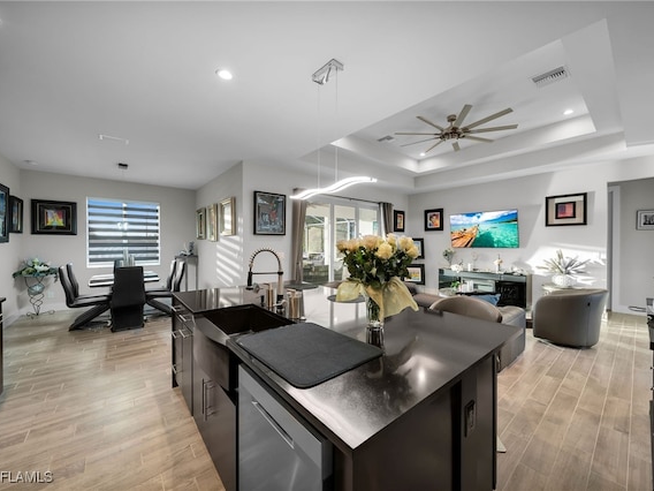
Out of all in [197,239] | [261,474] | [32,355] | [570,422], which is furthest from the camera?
[197,239]

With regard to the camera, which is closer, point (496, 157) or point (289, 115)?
point (289, 115)

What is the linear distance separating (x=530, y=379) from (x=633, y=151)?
3686mm

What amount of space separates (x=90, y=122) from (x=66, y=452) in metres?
3.05

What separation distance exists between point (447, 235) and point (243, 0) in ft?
19.1

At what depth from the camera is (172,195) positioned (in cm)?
673

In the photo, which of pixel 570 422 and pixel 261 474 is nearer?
pixel 261 474

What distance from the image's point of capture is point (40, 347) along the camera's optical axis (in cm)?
358

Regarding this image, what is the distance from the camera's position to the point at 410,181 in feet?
20.0

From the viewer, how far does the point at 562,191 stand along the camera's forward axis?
4.58 m

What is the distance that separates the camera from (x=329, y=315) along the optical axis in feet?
5.62

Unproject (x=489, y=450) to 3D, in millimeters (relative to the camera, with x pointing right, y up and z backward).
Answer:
(815, -1015, -1324)

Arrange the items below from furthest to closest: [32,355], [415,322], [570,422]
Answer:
[32,355], [570,422], [415,322]

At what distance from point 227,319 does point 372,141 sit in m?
3.70

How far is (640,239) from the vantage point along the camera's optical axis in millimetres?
4463

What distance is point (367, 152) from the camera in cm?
458

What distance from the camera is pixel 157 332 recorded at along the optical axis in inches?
165

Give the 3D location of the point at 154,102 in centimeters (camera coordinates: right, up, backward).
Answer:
(-157, 132, -263)

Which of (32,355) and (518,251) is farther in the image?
(518,251)

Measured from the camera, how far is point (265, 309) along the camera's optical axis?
6.18ft

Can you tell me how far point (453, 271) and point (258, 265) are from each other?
13.1 ft

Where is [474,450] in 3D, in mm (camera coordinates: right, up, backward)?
(649, -889, -1164)

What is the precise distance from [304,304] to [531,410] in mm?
1972
